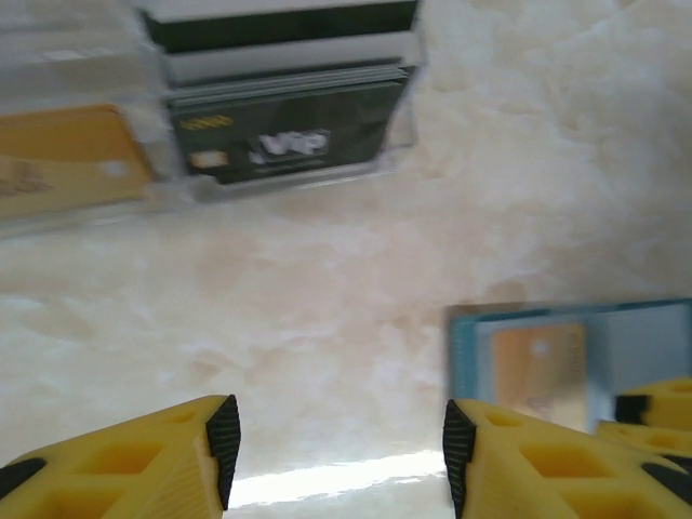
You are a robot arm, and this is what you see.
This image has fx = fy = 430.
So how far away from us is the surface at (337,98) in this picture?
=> 156 millimeters
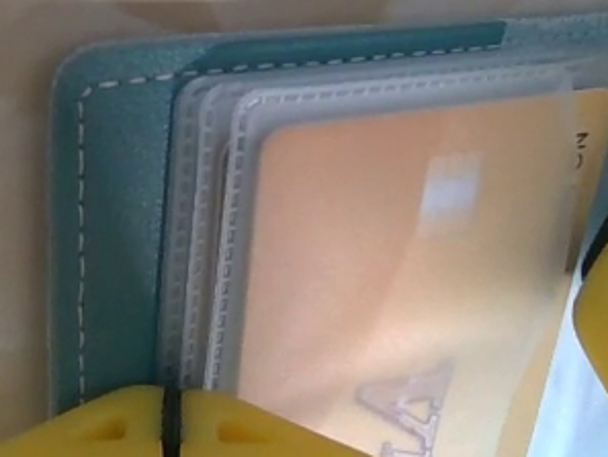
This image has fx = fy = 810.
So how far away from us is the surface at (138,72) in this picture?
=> 78 millimeters
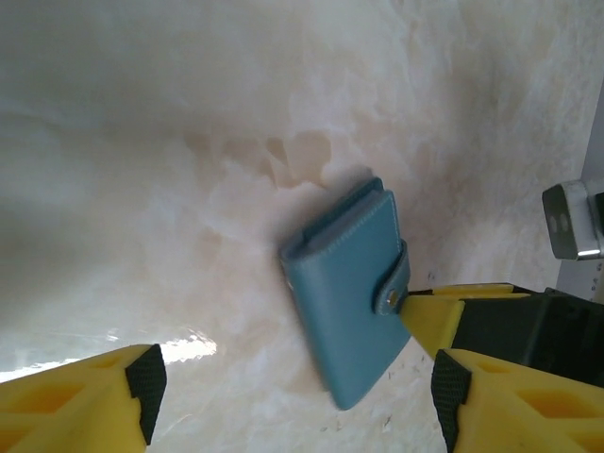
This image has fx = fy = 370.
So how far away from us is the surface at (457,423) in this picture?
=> 81 millimeters
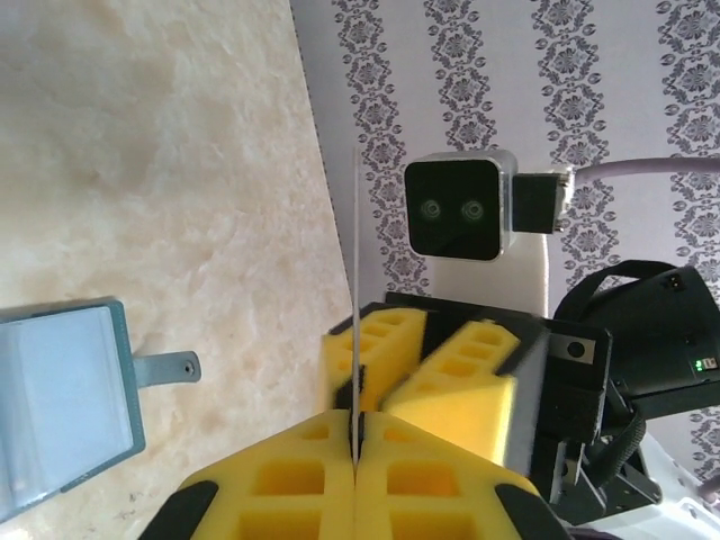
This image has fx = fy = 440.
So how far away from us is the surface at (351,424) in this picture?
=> 79 millimeters
